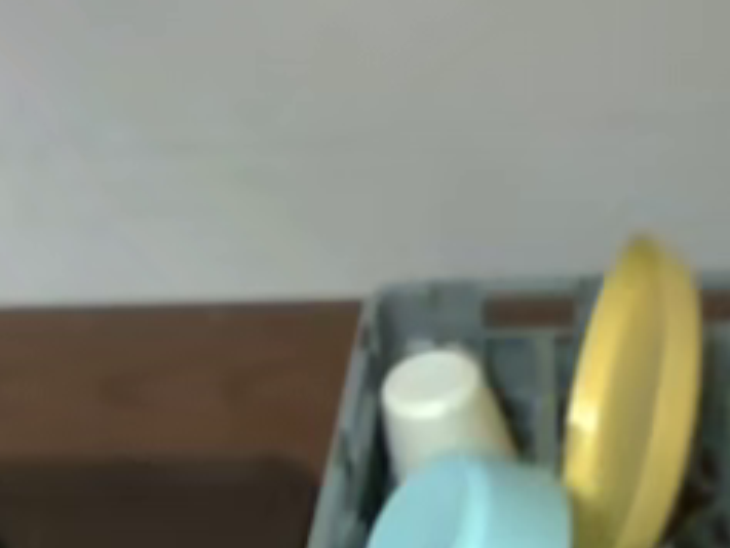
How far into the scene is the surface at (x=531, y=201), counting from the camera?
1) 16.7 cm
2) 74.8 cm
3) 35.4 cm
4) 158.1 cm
2)

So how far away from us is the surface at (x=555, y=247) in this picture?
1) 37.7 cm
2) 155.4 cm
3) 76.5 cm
3)

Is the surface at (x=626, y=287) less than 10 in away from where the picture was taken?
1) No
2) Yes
1)

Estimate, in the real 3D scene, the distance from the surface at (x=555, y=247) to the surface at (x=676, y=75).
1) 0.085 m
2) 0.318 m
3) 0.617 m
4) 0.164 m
4)

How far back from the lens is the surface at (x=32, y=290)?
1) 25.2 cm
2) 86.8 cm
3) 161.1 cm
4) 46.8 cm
2)

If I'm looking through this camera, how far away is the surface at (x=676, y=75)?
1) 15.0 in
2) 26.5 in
2)

